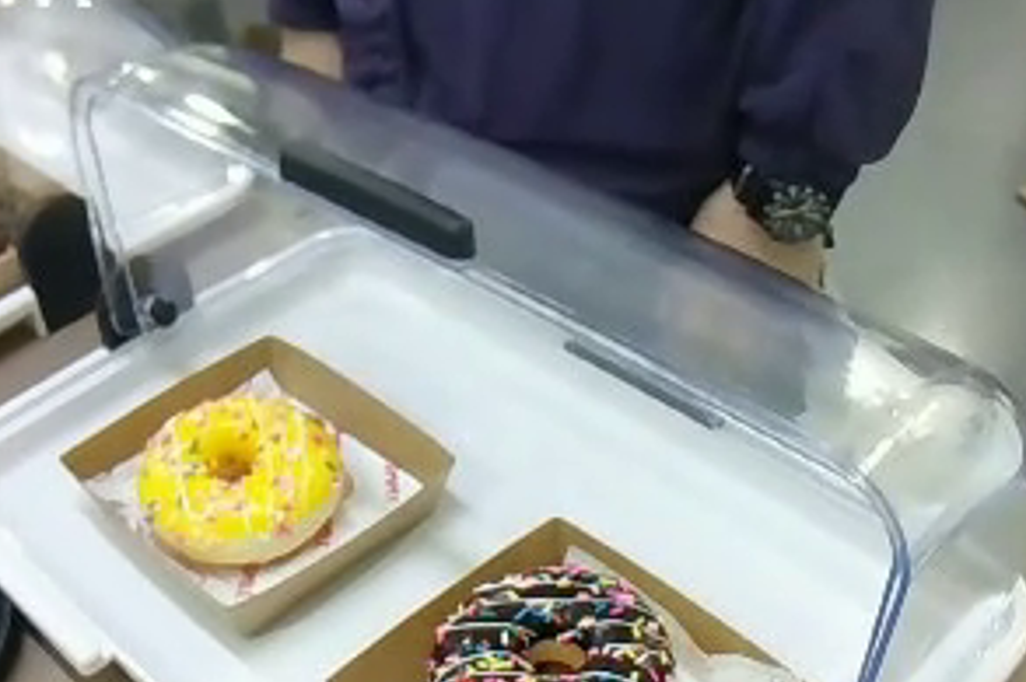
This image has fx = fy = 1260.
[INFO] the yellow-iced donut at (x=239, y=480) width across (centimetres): 9.3
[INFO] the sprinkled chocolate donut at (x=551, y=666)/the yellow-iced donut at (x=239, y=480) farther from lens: yellow-iced donut
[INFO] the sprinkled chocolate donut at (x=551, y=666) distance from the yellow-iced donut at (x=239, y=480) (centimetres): 18.3
